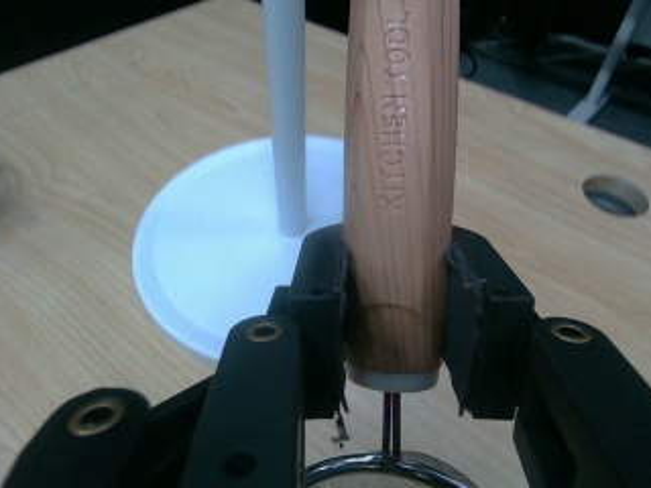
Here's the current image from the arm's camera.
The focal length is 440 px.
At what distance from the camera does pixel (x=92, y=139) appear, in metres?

In camera coordinates, pixel (x=92, y=139) has a depth of 0.395 m.

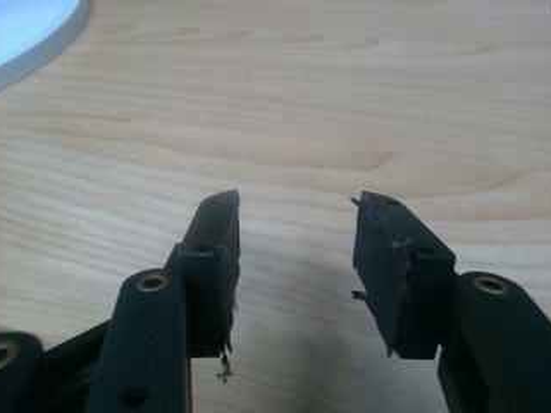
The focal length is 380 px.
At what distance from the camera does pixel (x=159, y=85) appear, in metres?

In camera coordinates, pixel (x=159, y=85) has a depth of 0.215 m.

